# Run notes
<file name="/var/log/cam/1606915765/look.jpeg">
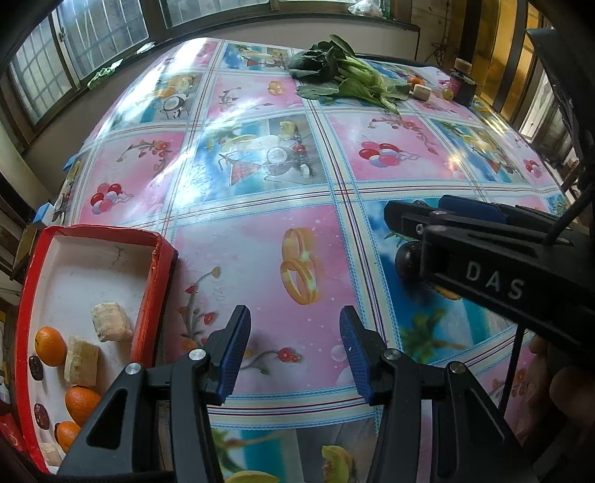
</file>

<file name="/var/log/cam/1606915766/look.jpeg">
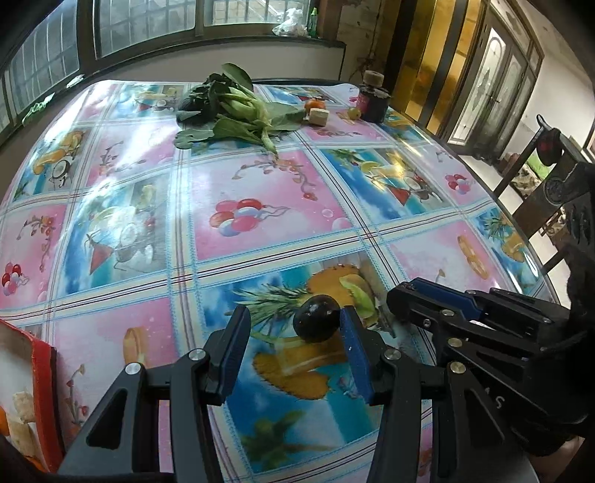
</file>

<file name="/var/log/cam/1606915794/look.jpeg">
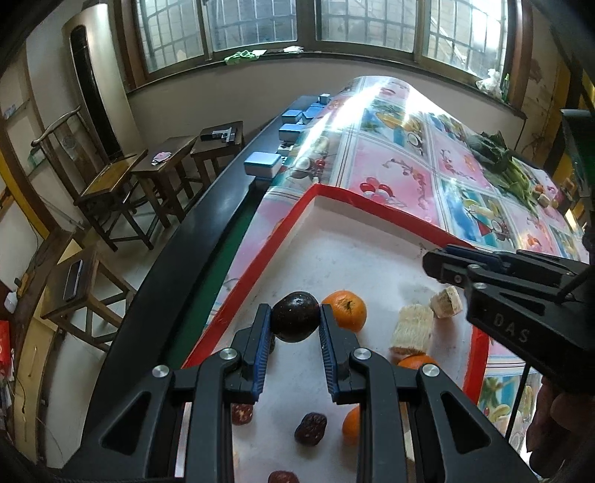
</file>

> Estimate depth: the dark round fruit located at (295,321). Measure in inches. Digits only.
4.3
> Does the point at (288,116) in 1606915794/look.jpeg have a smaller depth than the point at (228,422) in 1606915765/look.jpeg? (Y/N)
N
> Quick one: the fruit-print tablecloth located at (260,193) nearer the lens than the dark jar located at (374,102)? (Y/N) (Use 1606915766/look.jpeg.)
Y
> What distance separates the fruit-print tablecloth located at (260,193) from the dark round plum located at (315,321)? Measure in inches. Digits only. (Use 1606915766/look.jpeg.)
5.0
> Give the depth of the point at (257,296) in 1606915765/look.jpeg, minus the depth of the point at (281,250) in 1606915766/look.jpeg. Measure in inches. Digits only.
-1.1
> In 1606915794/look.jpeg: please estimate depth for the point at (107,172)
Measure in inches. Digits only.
38.5
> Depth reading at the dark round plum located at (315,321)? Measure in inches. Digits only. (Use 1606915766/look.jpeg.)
4.7
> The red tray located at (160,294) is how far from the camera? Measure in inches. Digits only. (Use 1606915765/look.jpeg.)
4.8
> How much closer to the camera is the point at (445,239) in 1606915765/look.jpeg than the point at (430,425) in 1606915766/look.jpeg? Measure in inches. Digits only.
1.5
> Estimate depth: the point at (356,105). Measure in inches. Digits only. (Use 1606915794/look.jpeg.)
13.2
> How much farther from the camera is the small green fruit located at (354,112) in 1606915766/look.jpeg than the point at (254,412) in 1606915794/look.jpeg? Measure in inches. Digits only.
7.5
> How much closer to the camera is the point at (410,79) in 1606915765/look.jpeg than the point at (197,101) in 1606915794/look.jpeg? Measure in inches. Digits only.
34.5
